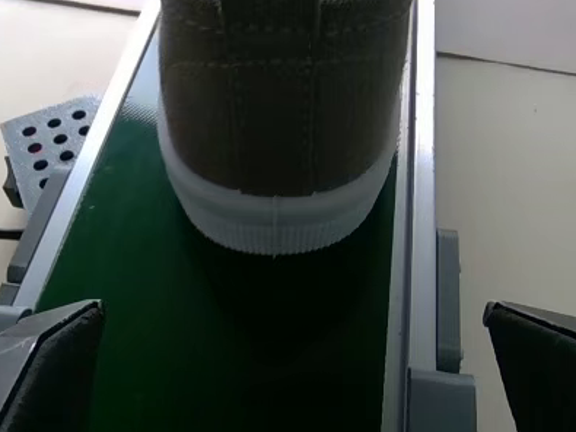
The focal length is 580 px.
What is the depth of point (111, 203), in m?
0.158
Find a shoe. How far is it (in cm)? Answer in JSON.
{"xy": [283, 38], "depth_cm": 10.0}
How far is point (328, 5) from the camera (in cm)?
9.7
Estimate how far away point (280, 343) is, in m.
0.129
